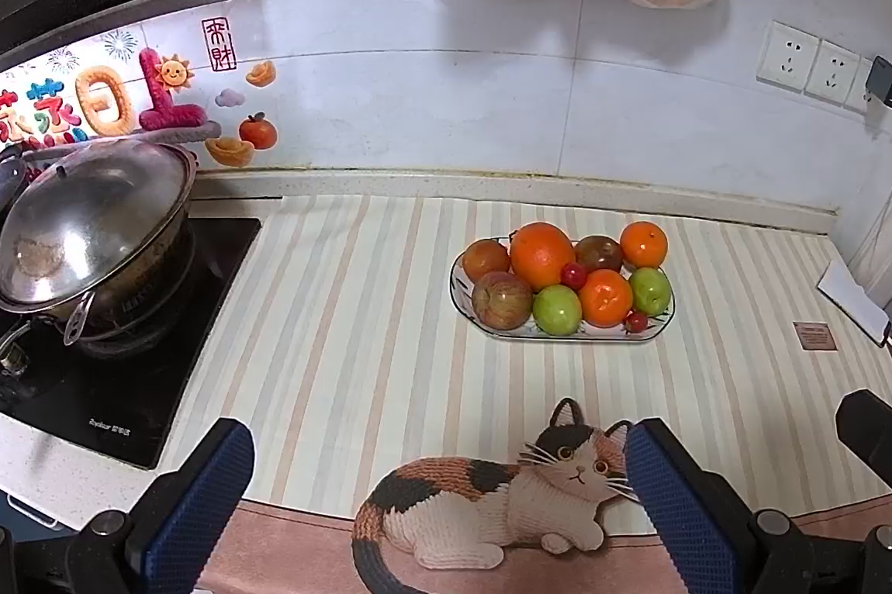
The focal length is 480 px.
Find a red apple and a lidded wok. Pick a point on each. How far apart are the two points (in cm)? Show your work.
Red apple: at (502, 300), depth ≈ 49.1 cm
Lidded wok: at (93, 225), depth ≈ 41.4 cm
Difference across the image ≈ 44.6 cm
Depth difference = 49.1 - 41.4 = 7.7 cm
Straight-line distance = √(difference across the image² + depth difference²) = √(44.6² + 7.7²) = 45.3 cm
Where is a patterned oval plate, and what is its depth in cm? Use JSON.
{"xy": [663, 319], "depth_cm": 51.5}
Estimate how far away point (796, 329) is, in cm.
52.0
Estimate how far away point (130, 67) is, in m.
0.558
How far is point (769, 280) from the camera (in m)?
0.583
